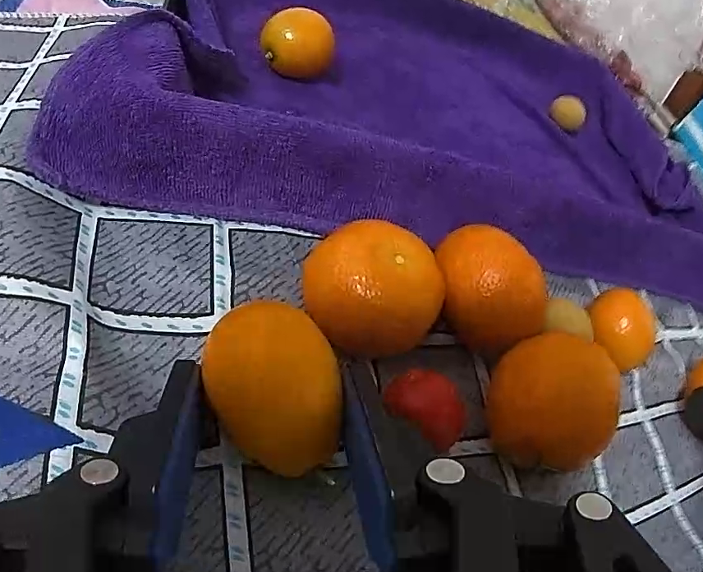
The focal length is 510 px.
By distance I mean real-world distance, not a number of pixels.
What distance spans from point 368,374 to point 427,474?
1.39 inches

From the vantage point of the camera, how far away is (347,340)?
136 mm

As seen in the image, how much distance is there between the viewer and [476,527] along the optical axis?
67 millimetres

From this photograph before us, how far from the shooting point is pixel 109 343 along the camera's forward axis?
117 mm

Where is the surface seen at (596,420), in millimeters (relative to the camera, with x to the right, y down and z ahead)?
(69, 37, 125)

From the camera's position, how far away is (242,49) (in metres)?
0.223

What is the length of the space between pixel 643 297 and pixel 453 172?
0.471ft

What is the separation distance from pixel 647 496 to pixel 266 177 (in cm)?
18.2

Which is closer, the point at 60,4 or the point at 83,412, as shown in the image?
the point at 83,412

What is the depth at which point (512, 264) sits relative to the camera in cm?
14.9

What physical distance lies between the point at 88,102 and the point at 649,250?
0.244m

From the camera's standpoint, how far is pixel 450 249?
0.153 metres

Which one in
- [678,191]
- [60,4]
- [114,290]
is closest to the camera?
[114,290]

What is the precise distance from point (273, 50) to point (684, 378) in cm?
24.8

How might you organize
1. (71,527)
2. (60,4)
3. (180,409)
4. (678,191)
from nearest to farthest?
1. (71,527)
2. (180,409)
3. (60,4)
4. (678,191)

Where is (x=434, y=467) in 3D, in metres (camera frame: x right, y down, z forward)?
(0.014, 0.030, 0.080)

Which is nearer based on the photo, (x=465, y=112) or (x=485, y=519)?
(x=485, y=519)

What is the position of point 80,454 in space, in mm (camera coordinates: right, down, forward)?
(-58, 38, 95)

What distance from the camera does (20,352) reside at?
0.103 m

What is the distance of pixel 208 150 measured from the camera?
14.0 centimetres

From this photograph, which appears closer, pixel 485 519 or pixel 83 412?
pixel 485 519

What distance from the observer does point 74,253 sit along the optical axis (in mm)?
128

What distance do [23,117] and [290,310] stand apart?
0.117 meters
